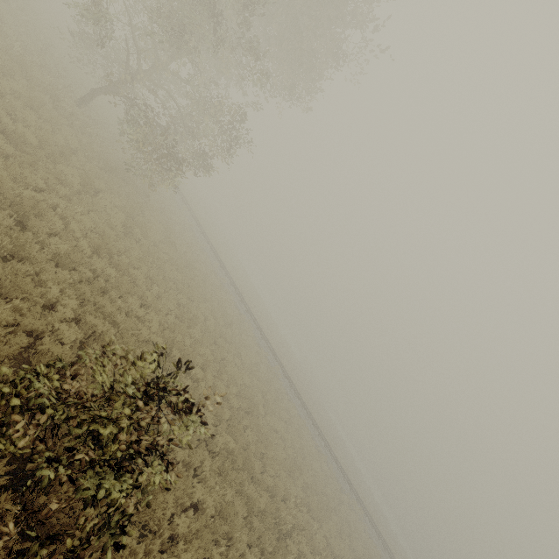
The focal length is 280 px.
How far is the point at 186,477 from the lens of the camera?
296 inches

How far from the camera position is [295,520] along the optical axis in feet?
37.0

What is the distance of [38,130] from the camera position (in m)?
9.94

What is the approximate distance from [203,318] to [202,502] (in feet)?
30.0

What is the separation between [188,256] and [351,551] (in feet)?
73.4

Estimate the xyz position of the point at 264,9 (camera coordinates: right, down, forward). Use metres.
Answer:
(-0.91, -15.52, 16.09)

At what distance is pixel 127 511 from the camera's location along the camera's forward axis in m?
3.81

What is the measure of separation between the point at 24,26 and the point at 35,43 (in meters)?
2.14

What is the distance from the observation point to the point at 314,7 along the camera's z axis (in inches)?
630

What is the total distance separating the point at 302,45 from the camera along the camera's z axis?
52.9 feet

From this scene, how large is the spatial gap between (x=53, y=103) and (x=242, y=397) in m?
17.1

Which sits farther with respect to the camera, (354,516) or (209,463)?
(354,516)

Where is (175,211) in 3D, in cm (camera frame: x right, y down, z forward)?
(-911, -594, 2447)

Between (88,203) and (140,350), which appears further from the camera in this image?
(88,203)

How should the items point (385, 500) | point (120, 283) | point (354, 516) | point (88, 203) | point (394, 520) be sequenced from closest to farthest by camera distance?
point (120, 283), point (88, 203), point (354, 516), point (394, 520), point (385, 500)

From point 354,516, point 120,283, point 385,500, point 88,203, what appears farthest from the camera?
point 385,500

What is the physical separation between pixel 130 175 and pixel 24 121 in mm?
7697

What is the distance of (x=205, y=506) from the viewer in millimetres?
7639

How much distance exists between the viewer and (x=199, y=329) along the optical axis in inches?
574

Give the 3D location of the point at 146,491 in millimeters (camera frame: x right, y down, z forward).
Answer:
(-2192, 3480, 4611)

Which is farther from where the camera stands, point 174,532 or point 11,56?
point 11,56

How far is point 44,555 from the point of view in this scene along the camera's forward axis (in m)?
3.62
